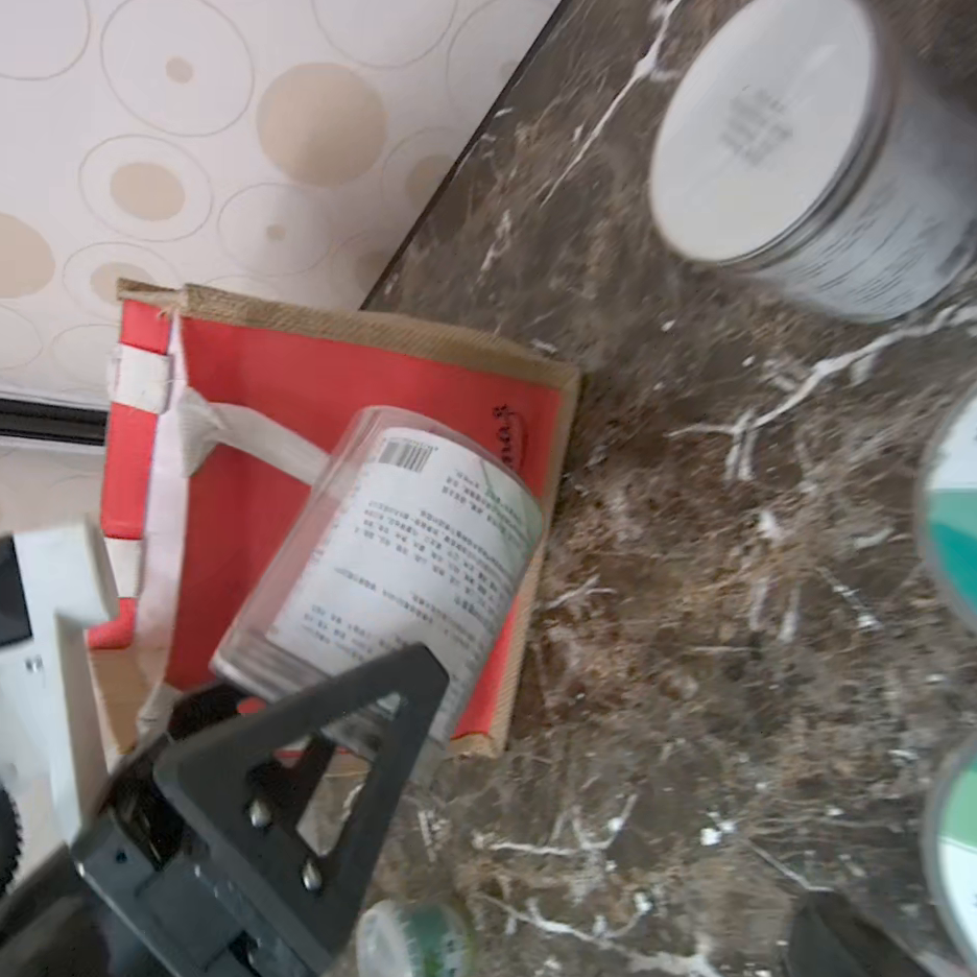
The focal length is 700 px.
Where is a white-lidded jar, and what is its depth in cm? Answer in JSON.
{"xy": [821, 169], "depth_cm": 21.8}
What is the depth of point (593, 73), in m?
0.448
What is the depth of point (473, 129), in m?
0.591
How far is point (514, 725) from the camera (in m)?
0.479
